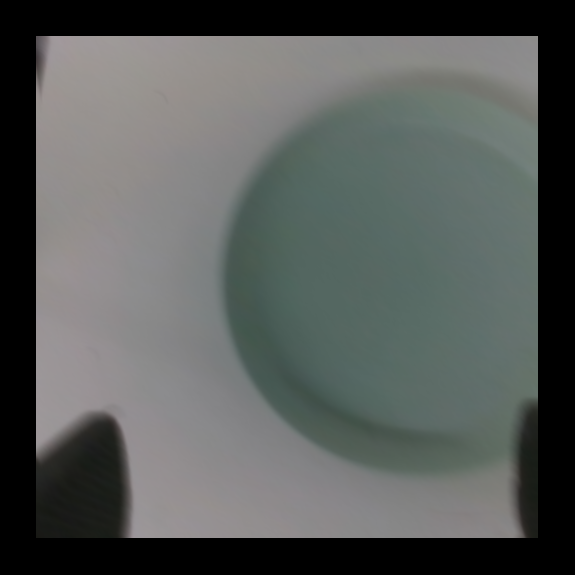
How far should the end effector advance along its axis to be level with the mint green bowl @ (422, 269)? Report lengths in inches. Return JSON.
{"answer_in": 7.8}

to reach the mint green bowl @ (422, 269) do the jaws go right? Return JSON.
{"answer": true}

